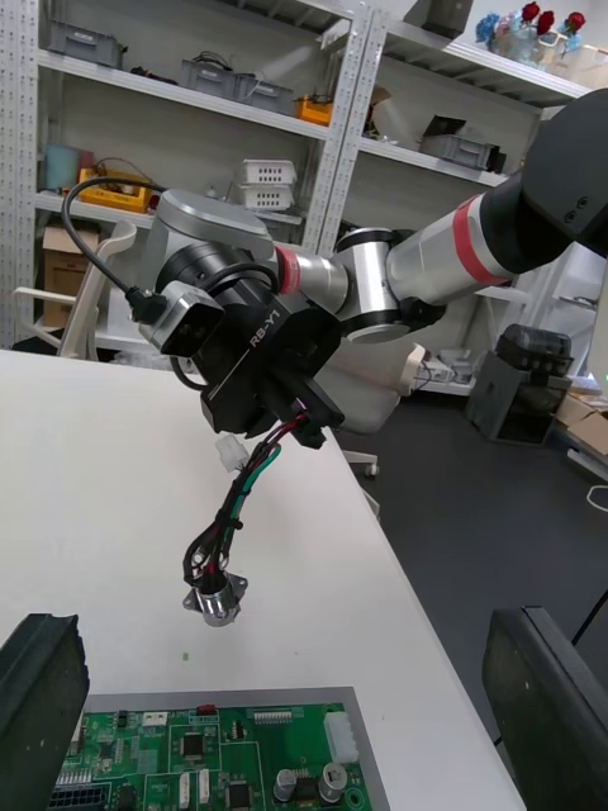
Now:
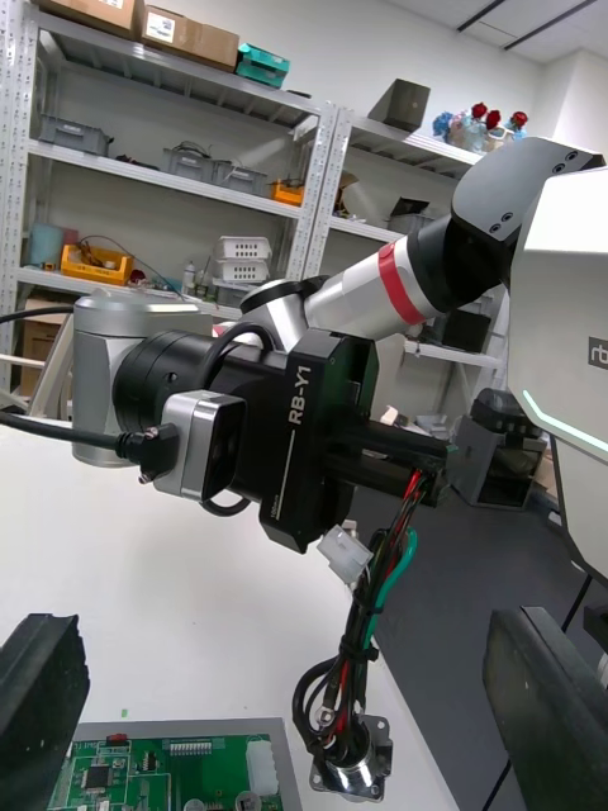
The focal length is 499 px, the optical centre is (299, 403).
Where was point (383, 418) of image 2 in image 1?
[408, 357]
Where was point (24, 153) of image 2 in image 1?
[34, 66]
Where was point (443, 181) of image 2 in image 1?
[483, 96]
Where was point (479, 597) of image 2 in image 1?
[495, 532]
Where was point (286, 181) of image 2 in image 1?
[313, 97]
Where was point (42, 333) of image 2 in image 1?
[63, 263]
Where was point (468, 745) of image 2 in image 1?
[478, 668]
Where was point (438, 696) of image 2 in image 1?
[452, 623]
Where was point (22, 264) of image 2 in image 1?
[38, 189]
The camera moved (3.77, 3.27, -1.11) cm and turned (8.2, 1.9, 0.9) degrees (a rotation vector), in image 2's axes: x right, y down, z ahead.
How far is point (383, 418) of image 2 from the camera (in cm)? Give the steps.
Same point in image 1: (408, 357)
Lens distortion: small
Corrected for the turn = (408, 357) rotated by (-8.2, -1.9, -0.9) degrees = (390, 427)
Disparity in y = 427 − 418 = 9 px, too small to triangulate
Depth by eye ≈ 201.3 cm
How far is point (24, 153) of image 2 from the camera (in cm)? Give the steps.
Same point in image 1: (34, 66)
Lens distortion: too large to triangulate
Depth by eye ≈ 233.0 cm
